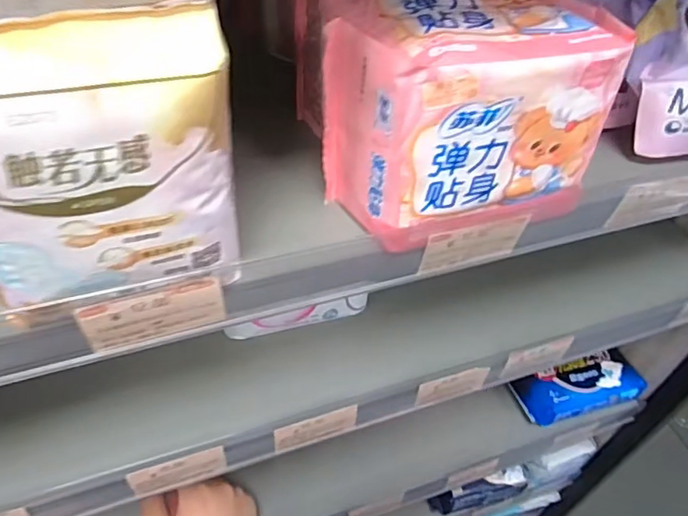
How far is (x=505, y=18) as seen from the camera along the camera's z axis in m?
0.22

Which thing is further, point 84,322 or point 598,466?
point 598,466

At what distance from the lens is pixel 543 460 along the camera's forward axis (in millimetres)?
671

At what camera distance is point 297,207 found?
281 mm

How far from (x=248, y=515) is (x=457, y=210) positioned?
34.3cm

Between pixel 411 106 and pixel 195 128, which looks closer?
pixel 195 128

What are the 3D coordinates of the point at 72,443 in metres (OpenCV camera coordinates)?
(-0.197, 0.135, 0.403)

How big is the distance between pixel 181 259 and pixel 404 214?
96 millimetres

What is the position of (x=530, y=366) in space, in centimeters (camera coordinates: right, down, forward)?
(13.6, 7.9, 40.6)

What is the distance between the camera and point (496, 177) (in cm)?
24.1

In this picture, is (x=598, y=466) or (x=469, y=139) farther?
(x=598, y=466)

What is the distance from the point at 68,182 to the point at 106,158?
0.01 metres

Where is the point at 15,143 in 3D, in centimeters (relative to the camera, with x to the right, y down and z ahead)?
(-8.9, -3.1, 15.0)

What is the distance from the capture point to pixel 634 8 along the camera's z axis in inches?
11.41

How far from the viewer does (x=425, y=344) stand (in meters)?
0.53

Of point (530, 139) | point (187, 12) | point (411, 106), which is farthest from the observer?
point (530, 139)

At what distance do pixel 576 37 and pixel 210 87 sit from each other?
0.470ft

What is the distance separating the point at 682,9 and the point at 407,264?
0.18 meters

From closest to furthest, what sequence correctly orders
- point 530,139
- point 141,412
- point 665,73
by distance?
point 530,139 < point 665,73 < point 141,412

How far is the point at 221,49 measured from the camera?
15.8 centimetres

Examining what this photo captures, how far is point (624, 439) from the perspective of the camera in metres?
0.65

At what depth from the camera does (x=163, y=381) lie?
45.4 cm

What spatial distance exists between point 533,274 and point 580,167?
0.29m
